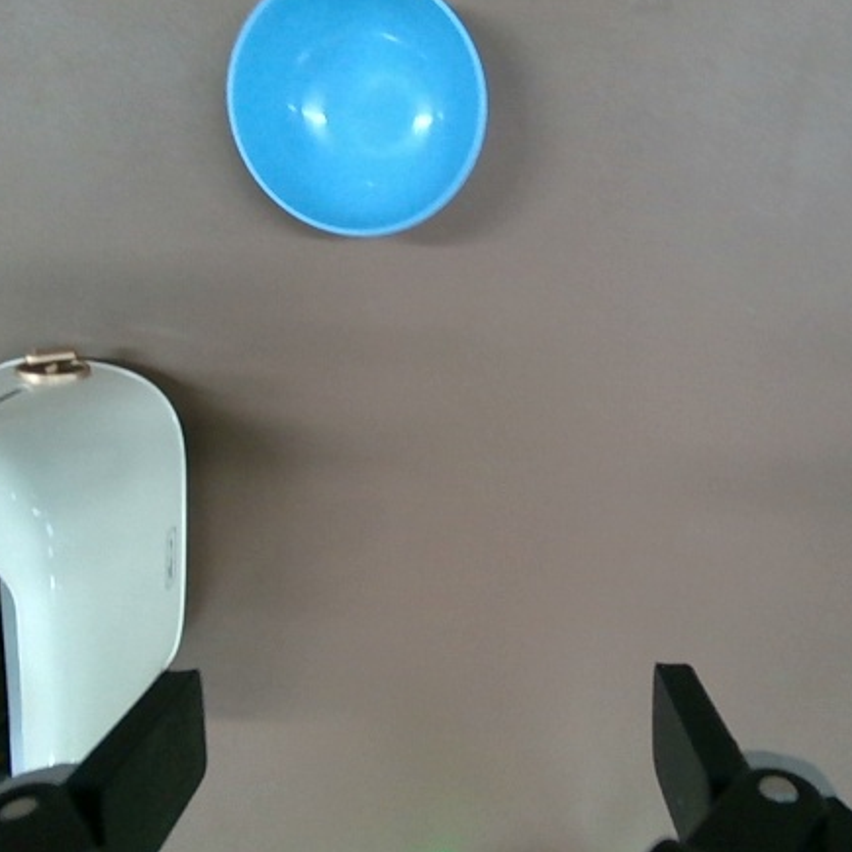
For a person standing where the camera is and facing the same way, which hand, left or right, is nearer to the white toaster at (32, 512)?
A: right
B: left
B
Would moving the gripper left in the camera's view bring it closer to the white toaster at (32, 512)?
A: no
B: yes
B
